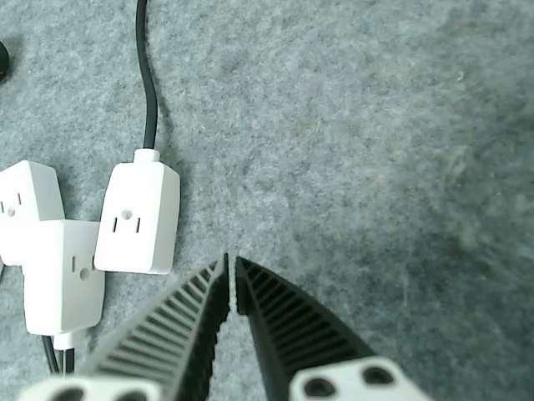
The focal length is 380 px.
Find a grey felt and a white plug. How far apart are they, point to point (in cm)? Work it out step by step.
Grey felt: pixel (347, 139), depth ≈ 16.2 cm
White plug: pixel (136, 242), depth ≈ 16.2 cm
Difference across the image ≈ 10.1 cm
Depth difference = 16.2 - 16.2 = 0.0 cm
Total distance = sqrt(difference across the image^2 + depth difference^2) = sqrt(10.1^2 + 0.0^2) = 10.1 cm
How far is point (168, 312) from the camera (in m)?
0.099
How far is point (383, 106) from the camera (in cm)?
16.0
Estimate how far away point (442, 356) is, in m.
0.131
